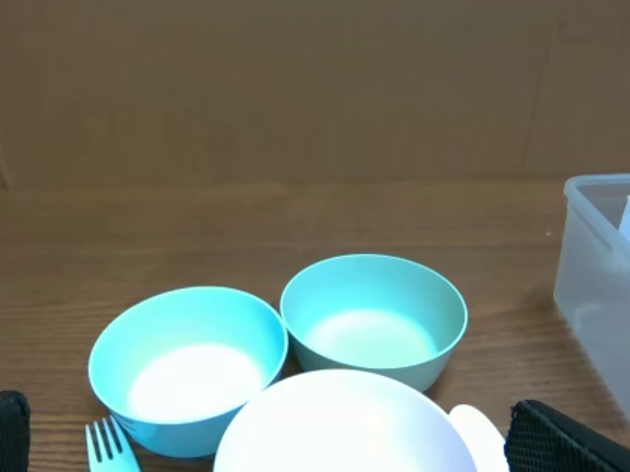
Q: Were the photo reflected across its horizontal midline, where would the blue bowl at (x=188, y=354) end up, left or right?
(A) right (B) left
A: B
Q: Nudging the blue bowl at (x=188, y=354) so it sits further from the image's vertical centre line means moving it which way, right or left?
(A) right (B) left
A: B
